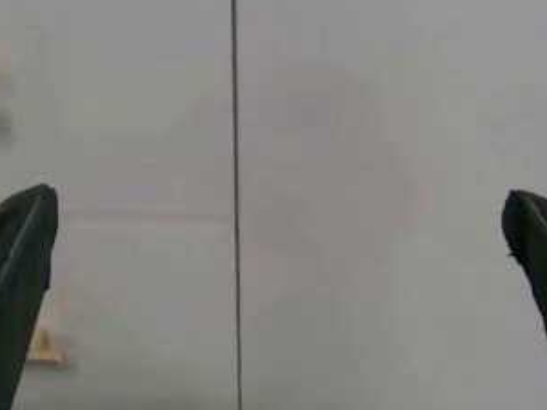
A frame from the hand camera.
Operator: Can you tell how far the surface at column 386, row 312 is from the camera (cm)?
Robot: 46.0 centimetres
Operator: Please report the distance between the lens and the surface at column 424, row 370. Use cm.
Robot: 51.4 centimetres
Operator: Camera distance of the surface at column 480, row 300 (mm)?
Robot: 453 millimetres
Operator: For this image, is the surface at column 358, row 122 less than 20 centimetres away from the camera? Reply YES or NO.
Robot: NO
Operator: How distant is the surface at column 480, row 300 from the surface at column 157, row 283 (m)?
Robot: 0.243 metres
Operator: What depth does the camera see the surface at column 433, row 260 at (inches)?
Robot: 16.6 inches
